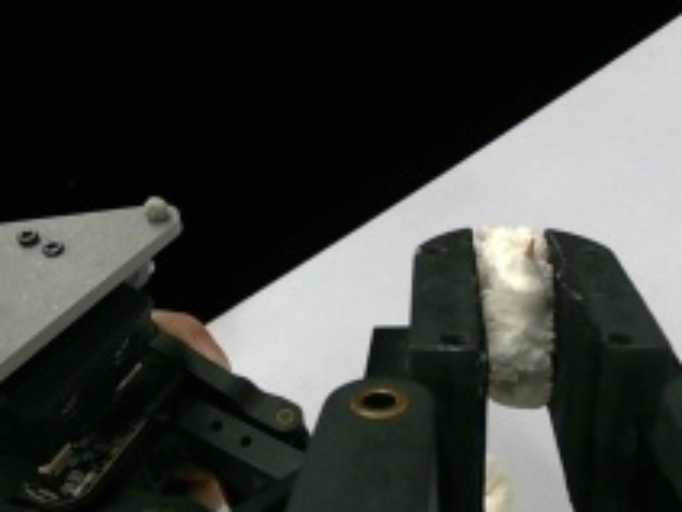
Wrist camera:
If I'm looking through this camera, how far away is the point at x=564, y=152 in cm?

42.7 cm

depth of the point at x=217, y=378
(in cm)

20.5 cm

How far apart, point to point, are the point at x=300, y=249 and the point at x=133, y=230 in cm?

98.2 cm

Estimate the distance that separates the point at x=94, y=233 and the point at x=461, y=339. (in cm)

11.9 cm

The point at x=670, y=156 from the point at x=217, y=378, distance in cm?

28.2 cm

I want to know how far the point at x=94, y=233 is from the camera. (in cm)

17.4 cm

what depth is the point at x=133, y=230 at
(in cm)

17.5 cm

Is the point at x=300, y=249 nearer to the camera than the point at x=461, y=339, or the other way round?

the point at x=461, y=339

